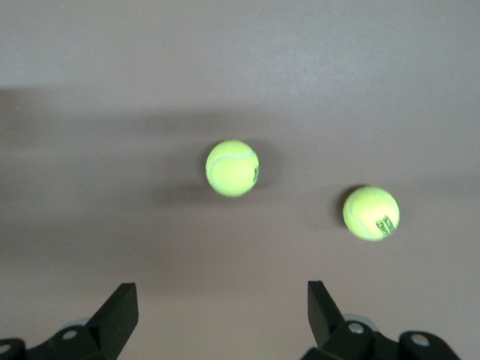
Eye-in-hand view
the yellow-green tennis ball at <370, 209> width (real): 2.6 in
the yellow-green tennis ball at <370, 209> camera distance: 13.8 in
